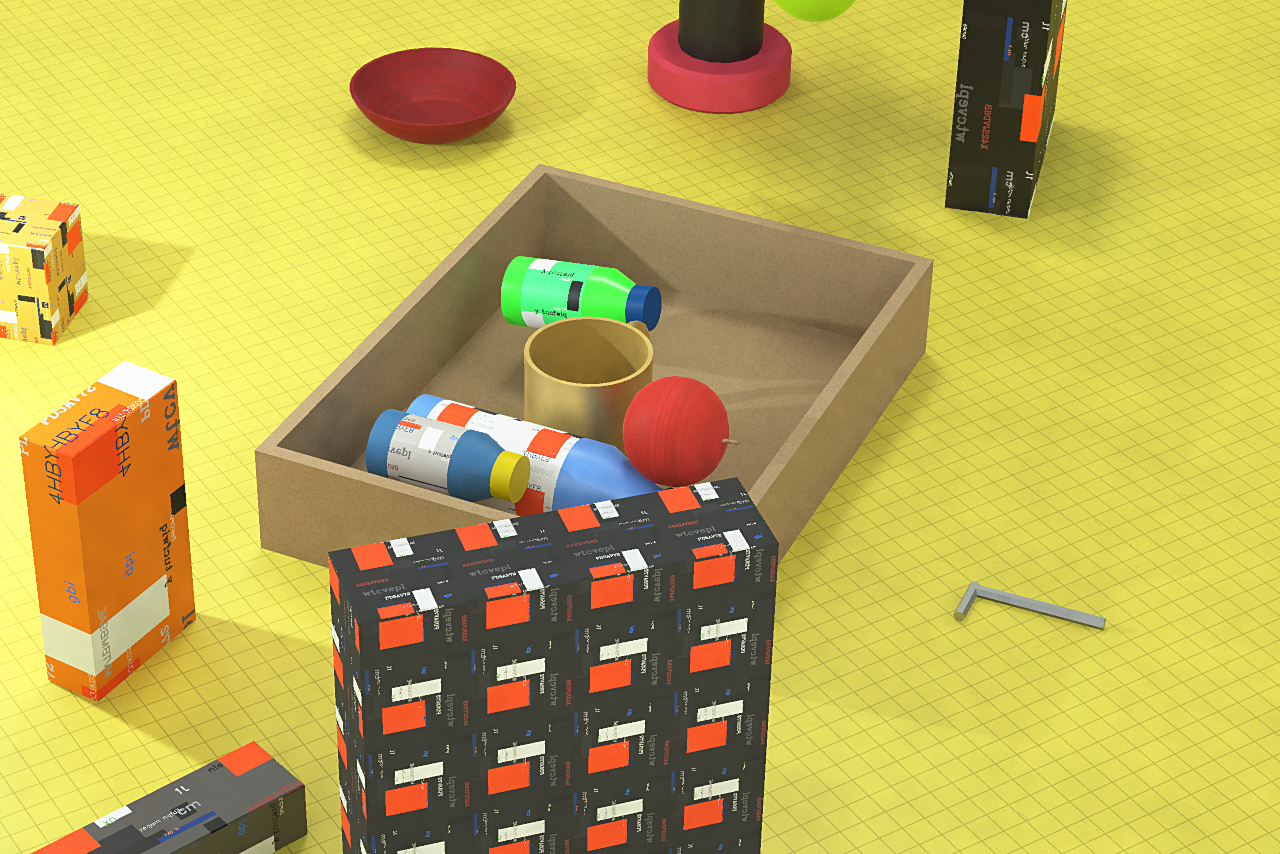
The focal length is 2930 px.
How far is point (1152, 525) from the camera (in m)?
1.884
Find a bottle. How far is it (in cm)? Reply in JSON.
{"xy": [573, 294], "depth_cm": 195.5}
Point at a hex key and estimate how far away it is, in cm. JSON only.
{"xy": [1024, 605], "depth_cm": 180.4}
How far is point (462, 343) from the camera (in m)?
2.033
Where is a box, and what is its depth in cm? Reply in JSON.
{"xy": [109, 528], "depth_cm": 167.0}
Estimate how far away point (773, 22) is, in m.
2.464
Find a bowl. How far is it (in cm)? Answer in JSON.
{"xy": [432, 93], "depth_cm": 233.1}
